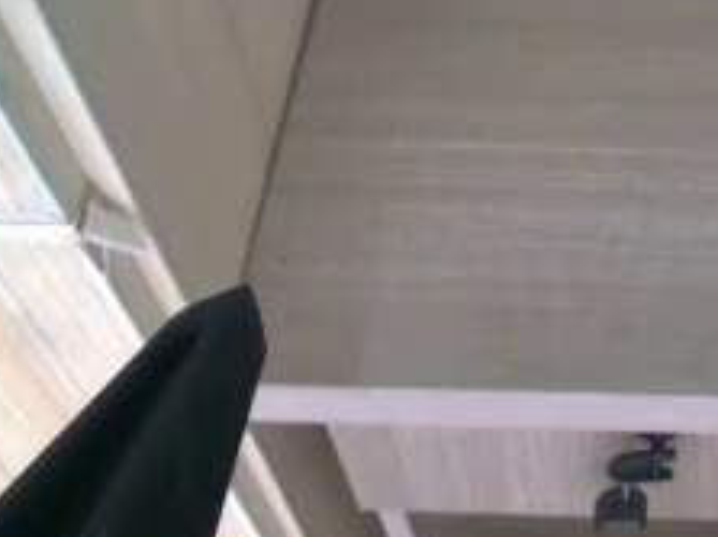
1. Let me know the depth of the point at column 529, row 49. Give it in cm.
About 50.5 cm.
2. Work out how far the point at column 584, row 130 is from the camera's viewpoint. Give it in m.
About 0.470 m.
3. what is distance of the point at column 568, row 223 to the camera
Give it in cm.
About 43.8 cm.
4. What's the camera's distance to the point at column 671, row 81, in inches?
About 19.0 in.
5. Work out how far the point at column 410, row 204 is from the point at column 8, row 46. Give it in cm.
About 19.7 cm.
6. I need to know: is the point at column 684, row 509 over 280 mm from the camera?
Yes.
